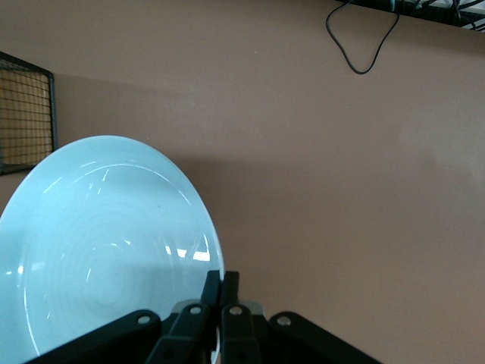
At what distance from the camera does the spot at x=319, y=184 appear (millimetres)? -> 602
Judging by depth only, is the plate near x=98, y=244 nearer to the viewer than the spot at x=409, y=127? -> yes
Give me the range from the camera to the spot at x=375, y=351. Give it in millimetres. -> 703
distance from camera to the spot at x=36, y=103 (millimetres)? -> 477
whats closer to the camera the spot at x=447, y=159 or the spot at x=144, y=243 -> spot at x=144, y=243
